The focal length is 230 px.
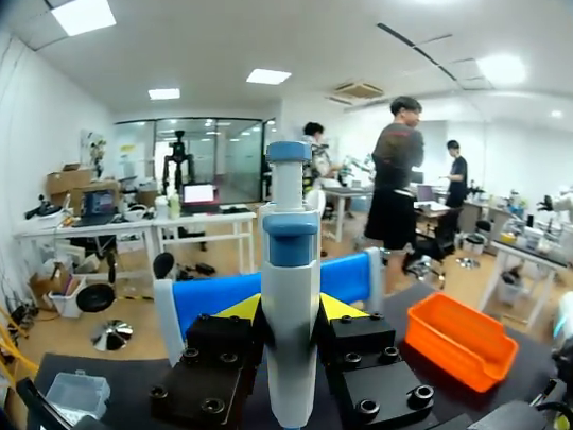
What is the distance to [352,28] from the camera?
1643 millimetres

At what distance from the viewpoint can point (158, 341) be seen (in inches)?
48.13

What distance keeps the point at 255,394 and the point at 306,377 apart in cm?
34.3

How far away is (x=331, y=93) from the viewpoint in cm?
405.2

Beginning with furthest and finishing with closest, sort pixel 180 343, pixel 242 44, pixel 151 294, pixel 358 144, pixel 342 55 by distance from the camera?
pixel 358 144 > pixel 342 55 > pixel 242 44 > pixel 151 294 > pixel 180 343

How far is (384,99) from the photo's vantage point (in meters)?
3.909

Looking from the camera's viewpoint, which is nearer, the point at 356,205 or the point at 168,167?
the point at 168,167

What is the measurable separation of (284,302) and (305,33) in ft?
8.859

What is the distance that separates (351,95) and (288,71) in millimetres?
1491

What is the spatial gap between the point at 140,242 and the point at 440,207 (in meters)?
3.887

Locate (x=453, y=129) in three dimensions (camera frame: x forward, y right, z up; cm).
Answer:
(389.1, 387.7, 198.5)

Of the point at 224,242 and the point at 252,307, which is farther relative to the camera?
the point at 224,242

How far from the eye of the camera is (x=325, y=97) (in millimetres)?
4297

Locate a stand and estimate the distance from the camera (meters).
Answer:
(204,302), 0.214 meters

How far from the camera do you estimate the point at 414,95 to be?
328.7 cm

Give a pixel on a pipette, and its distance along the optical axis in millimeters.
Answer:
[291,264], 79 millimeters

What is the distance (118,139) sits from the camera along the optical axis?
4.282 m

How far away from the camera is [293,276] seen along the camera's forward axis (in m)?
0.081

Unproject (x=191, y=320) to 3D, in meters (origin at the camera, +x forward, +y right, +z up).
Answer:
(0.208, -0.102, -0.113)
